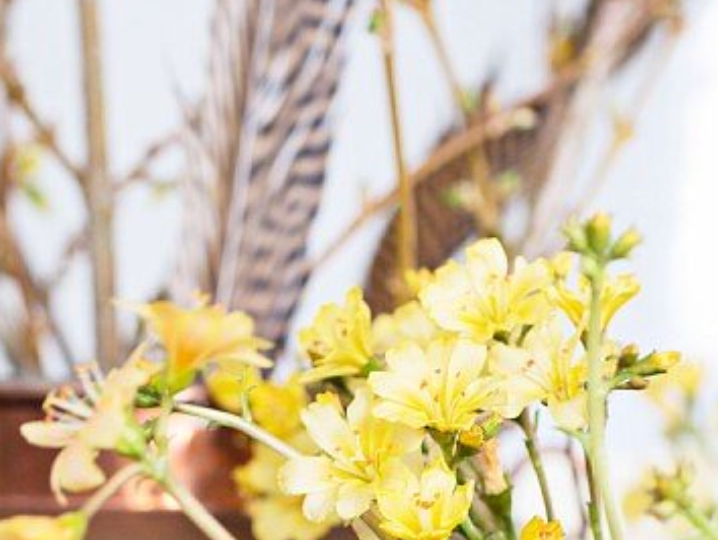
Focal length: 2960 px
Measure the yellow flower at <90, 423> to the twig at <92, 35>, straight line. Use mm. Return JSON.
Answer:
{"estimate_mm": 258}
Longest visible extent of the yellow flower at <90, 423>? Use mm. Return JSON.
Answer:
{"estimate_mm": 29}
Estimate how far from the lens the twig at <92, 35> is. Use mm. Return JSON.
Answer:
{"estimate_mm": 757}
